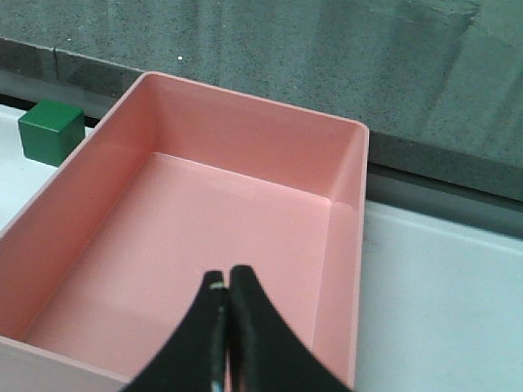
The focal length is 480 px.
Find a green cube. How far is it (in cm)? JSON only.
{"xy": [51, 127], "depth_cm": 50.2}
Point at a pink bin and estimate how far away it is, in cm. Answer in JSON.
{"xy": [198, 177], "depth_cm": 53.4}
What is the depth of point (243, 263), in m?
0.45
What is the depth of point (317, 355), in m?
0.37
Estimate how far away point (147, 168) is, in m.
0.54
